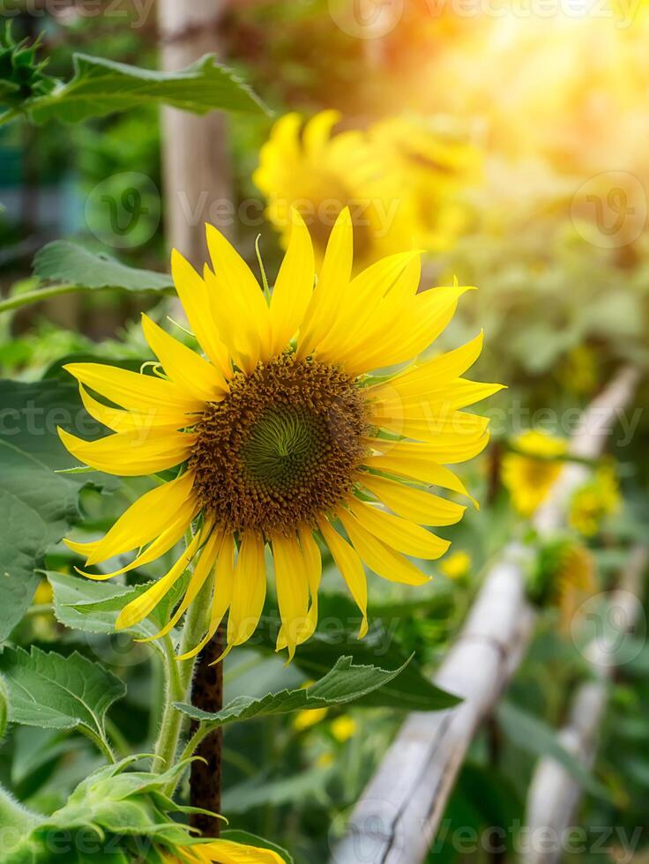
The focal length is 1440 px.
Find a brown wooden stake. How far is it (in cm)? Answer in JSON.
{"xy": [211, 742], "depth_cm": 99.3}
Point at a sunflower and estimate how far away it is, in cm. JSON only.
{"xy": [285, 435], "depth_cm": 103.2}
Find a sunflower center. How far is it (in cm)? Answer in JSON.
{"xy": [279, 446], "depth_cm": 102.6}
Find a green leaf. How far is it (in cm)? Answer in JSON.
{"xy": [302, 697], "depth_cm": 87.0}
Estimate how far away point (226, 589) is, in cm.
95.3
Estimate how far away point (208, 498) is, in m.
0.98
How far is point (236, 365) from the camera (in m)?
0.97
